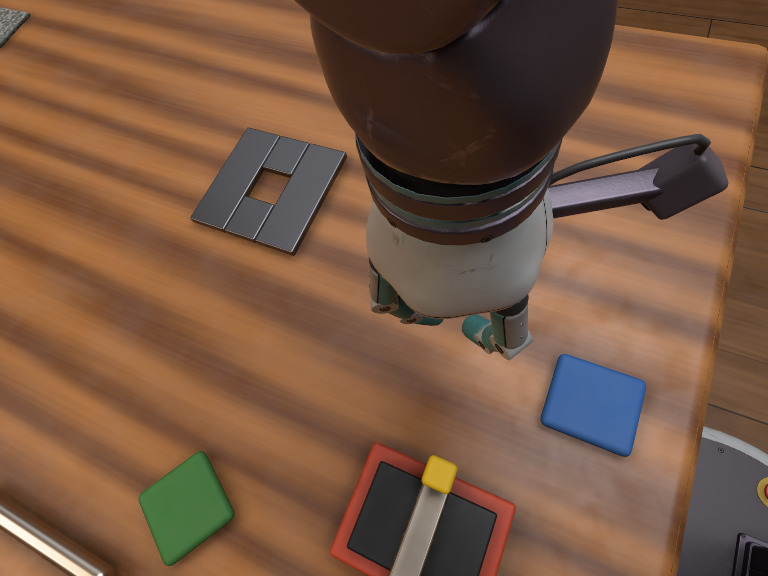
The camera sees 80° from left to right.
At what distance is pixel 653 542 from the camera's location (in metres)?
0.284

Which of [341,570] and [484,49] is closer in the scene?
[484,49]

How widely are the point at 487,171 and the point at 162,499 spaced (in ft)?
1.128

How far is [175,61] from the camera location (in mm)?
533

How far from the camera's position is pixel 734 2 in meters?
1.393

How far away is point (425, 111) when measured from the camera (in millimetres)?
90

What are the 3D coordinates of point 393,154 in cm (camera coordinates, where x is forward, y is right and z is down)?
(10.8, 0.2, -3.2)

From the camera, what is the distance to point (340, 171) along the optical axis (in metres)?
0.434

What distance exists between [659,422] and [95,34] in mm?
743

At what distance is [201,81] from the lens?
513 millimetres

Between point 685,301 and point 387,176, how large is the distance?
12.27 inches

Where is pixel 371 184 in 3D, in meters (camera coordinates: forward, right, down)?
(0.140, -0.004, -0.032)

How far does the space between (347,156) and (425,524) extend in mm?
323

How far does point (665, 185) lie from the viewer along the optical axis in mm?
167

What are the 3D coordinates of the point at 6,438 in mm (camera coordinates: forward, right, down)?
(377, -314, 125)

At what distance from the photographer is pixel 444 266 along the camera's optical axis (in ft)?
0.503

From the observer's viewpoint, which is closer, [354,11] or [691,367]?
[354,11]

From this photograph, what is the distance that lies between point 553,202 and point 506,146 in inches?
3.48

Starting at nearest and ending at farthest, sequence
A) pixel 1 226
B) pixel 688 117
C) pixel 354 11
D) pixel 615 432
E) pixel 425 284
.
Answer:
pixel 354 11, pixel 425 284, pixel 615 432, pixel 688 117, pixel 1 226

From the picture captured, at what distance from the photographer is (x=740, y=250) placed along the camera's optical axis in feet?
3.583

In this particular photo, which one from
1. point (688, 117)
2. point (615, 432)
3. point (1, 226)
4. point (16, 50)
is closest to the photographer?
point (615, 432)

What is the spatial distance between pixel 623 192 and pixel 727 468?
78.0 cm

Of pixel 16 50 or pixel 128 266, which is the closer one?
pixel 128 266
